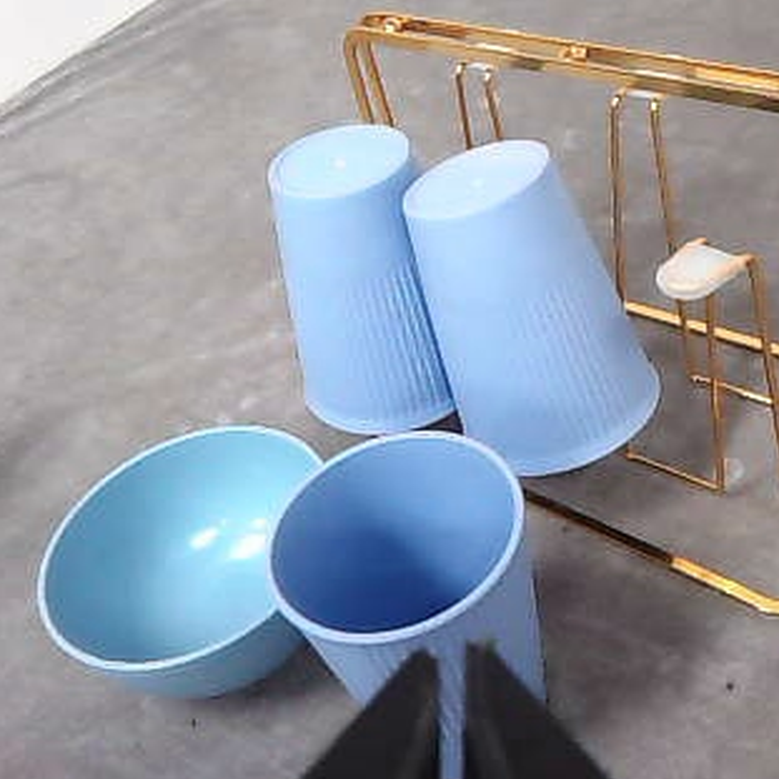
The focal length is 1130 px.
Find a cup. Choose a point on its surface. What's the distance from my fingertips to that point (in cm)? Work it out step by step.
Where the fingertips would meet: pixel (454, 686), depth ≈ 12.3 cm
Cup: pixel (402, 557), depth ≈ 38.0 cm
Forward = object depth − fingertip depth = 38.0 − 12.3 = 25.7 cm
Right of the fingertips ≈ -1.6 cm
Down from the fingertips ≈ 1.8 cm
Distance = √(forward² + right² + down²) = √(25.7² + (-1.6)² + 1.8²) = 25.8 cm
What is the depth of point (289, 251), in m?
0.45
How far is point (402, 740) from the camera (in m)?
0.10
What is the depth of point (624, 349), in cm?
42.4
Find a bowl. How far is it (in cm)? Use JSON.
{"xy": [156, 594], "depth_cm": 48.0}
